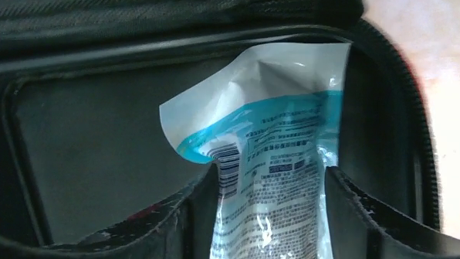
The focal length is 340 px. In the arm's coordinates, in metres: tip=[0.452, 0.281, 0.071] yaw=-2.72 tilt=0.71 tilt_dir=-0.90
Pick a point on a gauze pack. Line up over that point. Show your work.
Gauze pack: at (254, 119)
Going straight down, the gripper lands at: (279, 161)
Error right in the picture ≈ -0.011 m
Error up in the picture ≈ 0.021 m
Picture right, in the arm's axes = (cos(yaw), sin(yaw)) = (cos(-2.72), sin(-2.72)) = (-0.912, -0.409)
Picture up, in the arm's axes = (-sin(yaw), cos(yaw)) = (0.409, -0.912)
Move = error right × picture right + error up × picture up = -0.011 × (-0.912, -0.409) + 0.021 × (0.409, -0.912) = (0.019, -0.015) m
Goal = tip + move = (0.452, 0.281) + (0.019, -0.015) = (0.471, 0.266) m
Distance to move = √(0.019² + (-0.015)²) = 0.024 m
Lined up before the move (within 0.02 m)? 0.024 ≥ 0.02, so no
